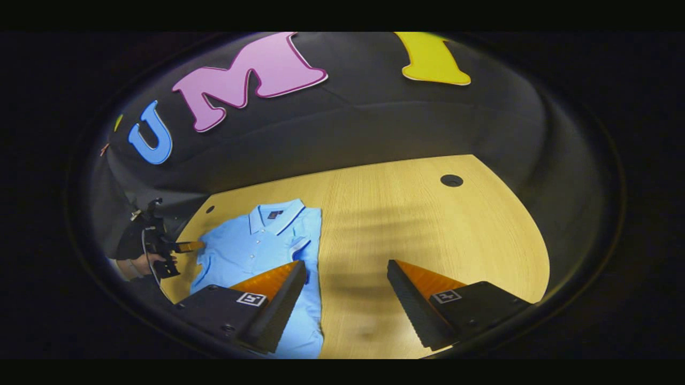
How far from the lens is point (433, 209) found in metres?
0.292

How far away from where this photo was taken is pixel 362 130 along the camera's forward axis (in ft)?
1.189

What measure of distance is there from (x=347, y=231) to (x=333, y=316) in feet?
0.603

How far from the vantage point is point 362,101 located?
0.935 feet

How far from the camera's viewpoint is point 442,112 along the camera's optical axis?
27.5 centimetres

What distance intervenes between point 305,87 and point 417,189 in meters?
0.369

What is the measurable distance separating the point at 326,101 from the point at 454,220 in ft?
1.282

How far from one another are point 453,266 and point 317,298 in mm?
232

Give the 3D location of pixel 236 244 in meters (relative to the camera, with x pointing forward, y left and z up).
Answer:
(0.342, 0.281, -0.117)

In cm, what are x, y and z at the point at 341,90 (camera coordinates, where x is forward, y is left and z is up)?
(25.5, 0.4, 28.0)

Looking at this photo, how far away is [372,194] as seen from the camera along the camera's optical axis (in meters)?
0.369

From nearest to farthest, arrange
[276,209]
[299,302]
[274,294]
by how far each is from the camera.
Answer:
[274,294]
[299,302]
[276,209]

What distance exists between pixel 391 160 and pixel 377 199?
7.19 inches

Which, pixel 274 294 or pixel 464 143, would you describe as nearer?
pixel 274 294

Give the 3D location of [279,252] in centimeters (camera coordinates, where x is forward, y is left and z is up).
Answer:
(29.9, 13.0, -10.9)

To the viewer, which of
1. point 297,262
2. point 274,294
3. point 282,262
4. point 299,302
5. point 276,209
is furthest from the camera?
point 276,209

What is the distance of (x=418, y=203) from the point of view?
31.3cm

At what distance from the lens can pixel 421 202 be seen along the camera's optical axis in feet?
1.031

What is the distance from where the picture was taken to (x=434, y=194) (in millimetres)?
320

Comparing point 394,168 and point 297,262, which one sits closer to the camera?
point 297,262

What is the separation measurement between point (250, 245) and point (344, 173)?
1.105ft

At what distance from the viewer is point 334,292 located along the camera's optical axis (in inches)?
8.72

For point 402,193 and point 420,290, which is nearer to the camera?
point 420,290
